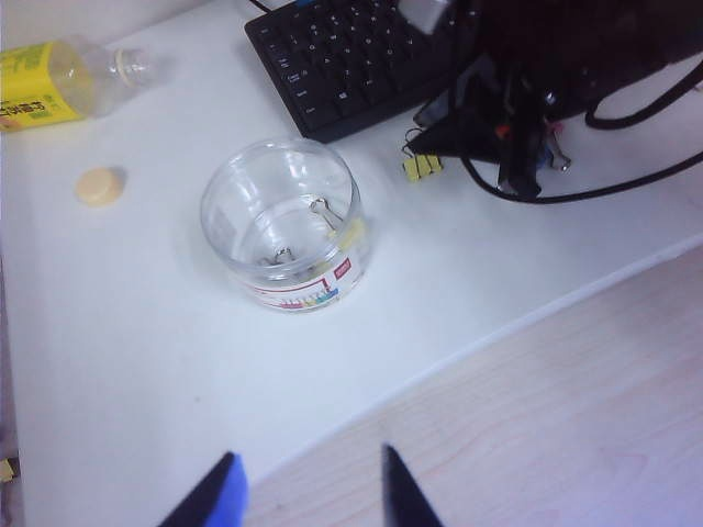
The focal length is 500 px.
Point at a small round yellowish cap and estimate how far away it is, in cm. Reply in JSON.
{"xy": [99, 187], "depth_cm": 40.8}
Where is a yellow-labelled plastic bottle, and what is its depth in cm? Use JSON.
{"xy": [57, 81], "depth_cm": 42.2}
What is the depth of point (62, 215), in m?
0.415
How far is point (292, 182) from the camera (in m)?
0.363
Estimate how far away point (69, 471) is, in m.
0.315
